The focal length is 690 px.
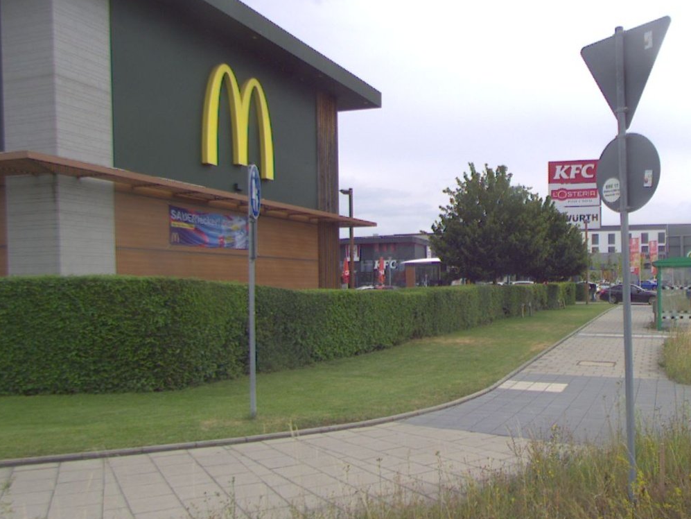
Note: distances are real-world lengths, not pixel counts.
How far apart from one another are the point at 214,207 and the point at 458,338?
26.6 ft

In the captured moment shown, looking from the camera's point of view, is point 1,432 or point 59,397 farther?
point 59,397

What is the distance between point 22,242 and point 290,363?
7.21 meters

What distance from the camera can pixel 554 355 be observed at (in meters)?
15.0

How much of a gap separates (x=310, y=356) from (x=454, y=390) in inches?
177

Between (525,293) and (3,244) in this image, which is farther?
(525,293)

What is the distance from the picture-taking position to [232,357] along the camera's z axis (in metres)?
12.2

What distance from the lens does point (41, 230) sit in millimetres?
16467

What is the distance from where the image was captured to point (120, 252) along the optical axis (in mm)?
17806

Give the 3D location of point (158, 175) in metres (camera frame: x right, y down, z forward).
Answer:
(-4.40, -1.90, 17.59)

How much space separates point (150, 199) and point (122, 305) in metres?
8.39

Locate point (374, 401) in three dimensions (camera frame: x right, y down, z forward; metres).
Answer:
(0.41, 1.86, 9.31)

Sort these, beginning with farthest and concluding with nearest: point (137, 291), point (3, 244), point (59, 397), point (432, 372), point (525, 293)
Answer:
point (525, 293), point (3, 244), point (432, 372), point (137, 291), point (59, 397)

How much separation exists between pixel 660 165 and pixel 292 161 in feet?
68.3

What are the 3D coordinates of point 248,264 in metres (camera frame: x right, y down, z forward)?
(-2.97, 0.15, 22.46)

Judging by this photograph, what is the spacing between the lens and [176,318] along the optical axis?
11142 mm

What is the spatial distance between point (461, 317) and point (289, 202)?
6634 millimetres

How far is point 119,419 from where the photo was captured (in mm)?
8471

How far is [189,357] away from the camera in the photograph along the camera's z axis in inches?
446

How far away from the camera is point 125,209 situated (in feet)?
59.2

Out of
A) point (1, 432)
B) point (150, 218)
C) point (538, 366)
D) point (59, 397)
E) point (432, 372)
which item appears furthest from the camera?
point (150, 218)

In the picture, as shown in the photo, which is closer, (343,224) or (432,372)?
(432,372)

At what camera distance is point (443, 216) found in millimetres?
30664
